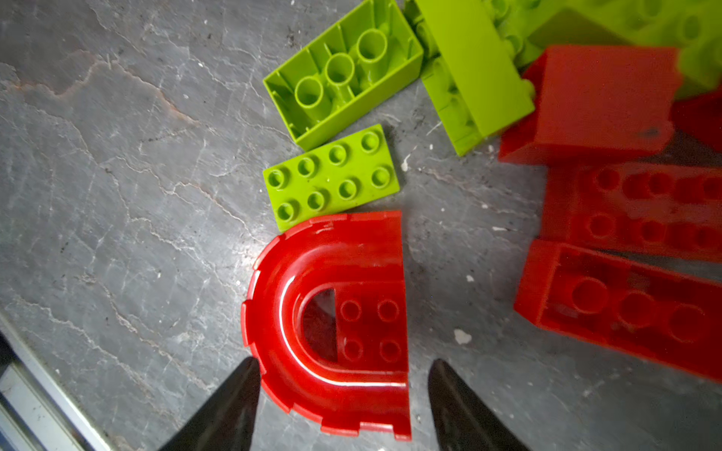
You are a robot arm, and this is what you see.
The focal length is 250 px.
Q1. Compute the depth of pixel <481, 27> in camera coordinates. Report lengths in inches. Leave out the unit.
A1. 3.6

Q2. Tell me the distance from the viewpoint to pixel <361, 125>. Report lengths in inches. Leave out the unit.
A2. 5.0

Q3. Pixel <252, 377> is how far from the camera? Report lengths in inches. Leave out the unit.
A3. 3.3

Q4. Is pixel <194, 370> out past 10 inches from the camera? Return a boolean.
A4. False

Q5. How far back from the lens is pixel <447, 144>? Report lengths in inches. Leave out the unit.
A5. 4.8

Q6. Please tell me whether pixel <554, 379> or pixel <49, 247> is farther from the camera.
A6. pixel <49, 247>

